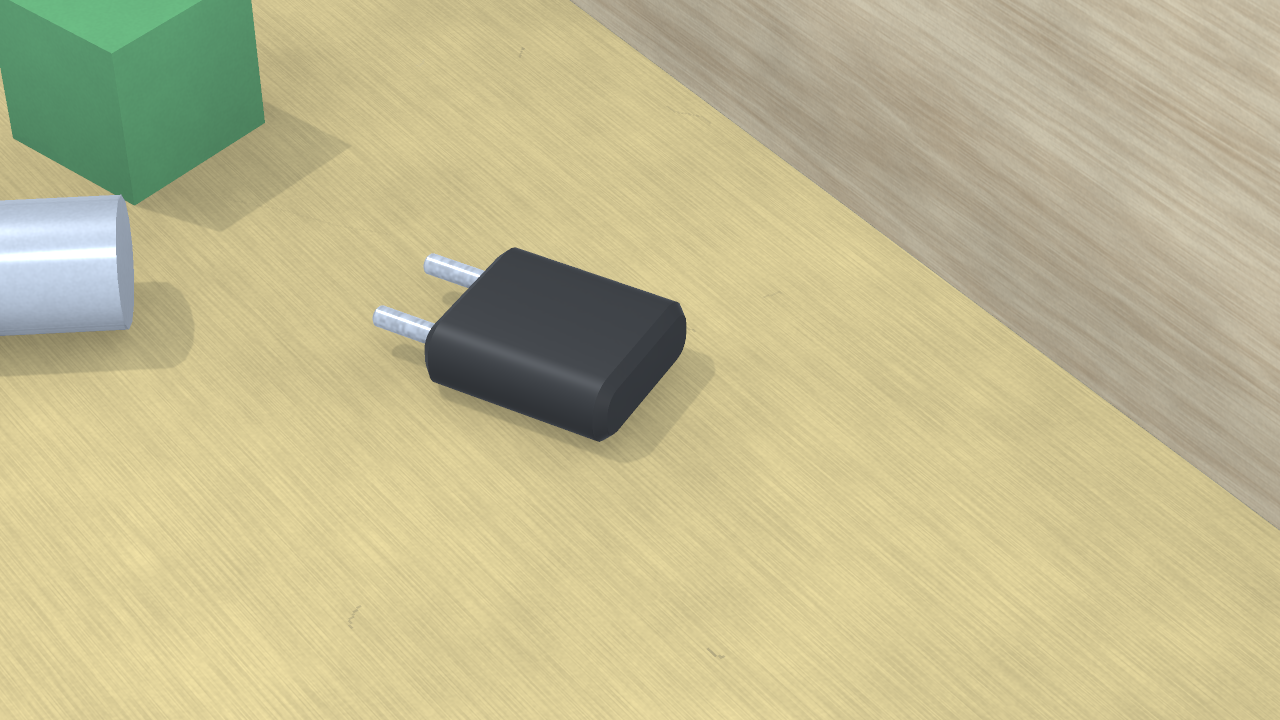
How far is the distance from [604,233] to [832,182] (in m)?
0.078

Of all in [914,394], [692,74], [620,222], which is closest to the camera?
[914,394]

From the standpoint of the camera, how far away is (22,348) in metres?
0.583

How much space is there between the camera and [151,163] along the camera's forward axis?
2.024 ft

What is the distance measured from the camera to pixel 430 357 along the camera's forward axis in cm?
56.4

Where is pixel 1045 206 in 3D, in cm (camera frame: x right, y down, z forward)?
(8.4, -3.2, 60.4)

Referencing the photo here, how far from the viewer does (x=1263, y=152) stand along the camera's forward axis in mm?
542

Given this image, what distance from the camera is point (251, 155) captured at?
0.632 meters

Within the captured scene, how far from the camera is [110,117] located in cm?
60.6

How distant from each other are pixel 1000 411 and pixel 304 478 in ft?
0.443

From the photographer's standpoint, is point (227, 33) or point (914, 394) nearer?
point (914, 394)

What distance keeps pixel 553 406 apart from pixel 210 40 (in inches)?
4.83

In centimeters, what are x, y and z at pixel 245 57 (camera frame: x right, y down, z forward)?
(-8.5, -6.5, 62.7)

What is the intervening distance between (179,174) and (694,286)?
0.383 ft

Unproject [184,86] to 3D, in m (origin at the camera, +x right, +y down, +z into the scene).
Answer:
(-0.096, -0.058, 0.615)

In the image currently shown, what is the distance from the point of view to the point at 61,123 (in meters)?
0.621

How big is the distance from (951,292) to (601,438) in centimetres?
8.5

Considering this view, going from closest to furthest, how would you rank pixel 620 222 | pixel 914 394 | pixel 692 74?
pixel 914 394
pixel 620 222
pixel 692 74

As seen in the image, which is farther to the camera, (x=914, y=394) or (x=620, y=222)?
(x=620, y=222)

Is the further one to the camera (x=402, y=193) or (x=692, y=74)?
(x=692, y=74)

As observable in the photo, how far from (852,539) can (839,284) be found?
7.5cm

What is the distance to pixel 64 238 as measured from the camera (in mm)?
569

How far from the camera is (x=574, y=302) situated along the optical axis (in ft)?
1.867
